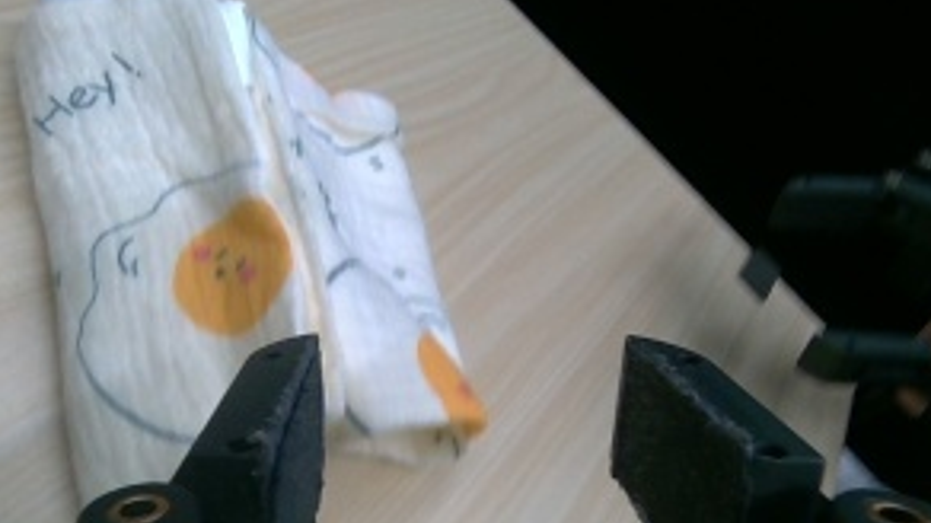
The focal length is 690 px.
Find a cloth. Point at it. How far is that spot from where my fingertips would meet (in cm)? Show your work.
Where the fingertips would meet: pixel (470, 393), depth ≈ 11.4 cm
Cloth: pixel (231, 212), depth ≈ 18.2 cm
Forward = object depth − fingertip depth = 18.2 − 11.4 = 6.8 cm
Right of the fingertips ≈ -5.7 cm
Down from the fingertips ≈ -4.3 cm
Distance = √(forward² + right² + down²) = √(6.8² + (-5.7)² + (-4.3)²) = 9.9 cm
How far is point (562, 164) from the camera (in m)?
0.37
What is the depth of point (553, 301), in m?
0.30
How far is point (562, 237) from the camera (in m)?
0.33
